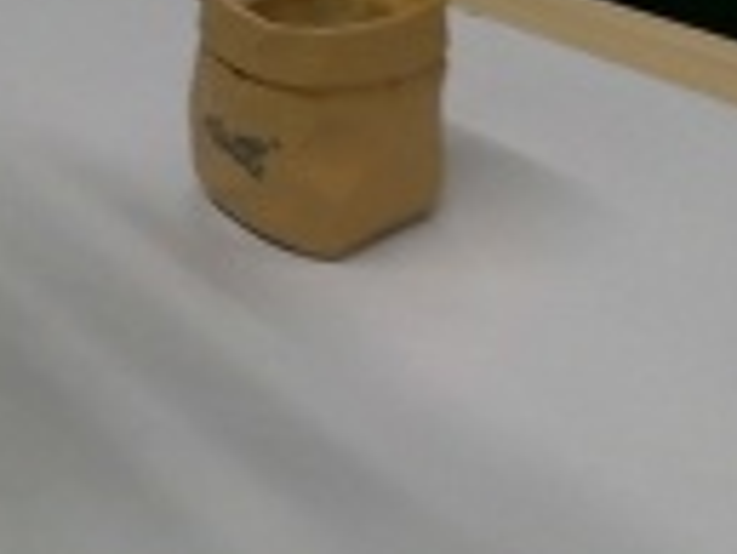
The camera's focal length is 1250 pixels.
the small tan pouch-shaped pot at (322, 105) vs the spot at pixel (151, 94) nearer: the small tan pouch-shaped pot at (322, 105)
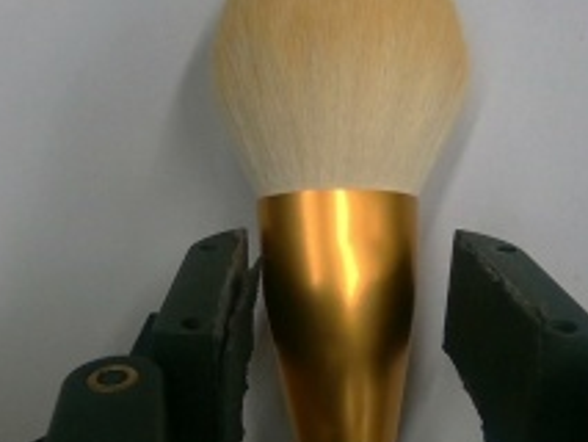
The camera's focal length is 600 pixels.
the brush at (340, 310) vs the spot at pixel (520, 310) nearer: the spot at pixel (520, 310)
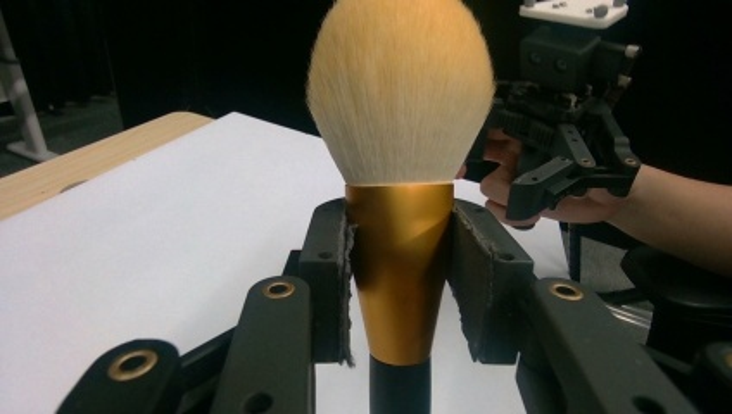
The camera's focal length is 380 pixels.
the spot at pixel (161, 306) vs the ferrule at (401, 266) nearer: the ferrule at (401, 266)
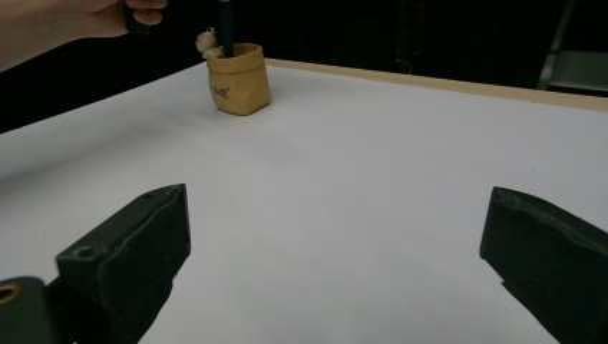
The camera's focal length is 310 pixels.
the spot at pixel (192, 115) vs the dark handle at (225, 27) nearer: the dark handle at (225, 27)
